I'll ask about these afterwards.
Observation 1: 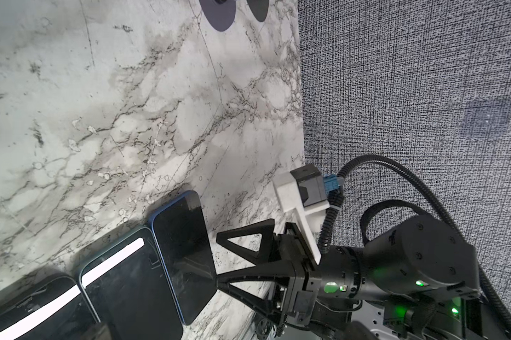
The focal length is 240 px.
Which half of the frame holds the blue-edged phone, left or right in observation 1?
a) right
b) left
b
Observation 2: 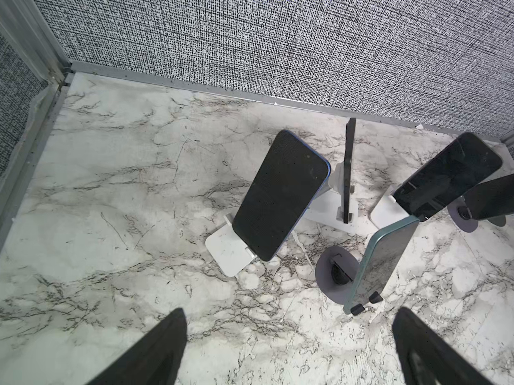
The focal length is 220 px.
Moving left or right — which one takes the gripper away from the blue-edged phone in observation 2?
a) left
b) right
a
